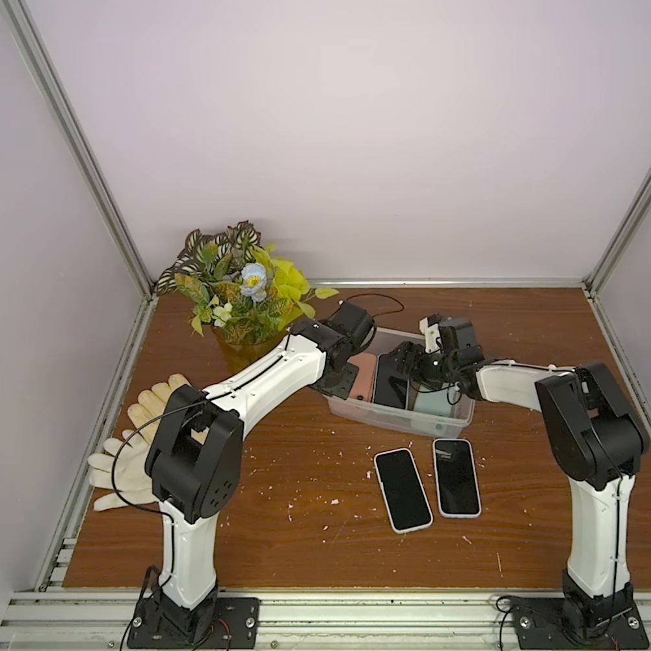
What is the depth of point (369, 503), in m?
0.881
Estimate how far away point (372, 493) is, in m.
0.888
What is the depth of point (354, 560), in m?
0.816
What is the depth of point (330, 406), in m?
0.978
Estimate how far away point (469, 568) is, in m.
0.806
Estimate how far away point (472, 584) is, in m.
0.786
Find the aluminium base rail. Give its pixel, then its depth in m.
(441, 641), 0.741 m
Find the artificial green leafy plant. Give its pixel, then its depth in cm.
(243, 291), 87.0 cm
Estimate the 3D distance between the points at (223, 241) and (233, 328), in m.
0.199
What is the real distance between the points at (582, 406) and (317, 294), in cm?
49.4
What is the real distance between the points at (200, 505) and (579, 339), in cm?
96.0
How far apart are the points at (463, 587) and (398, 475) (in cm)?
21.2
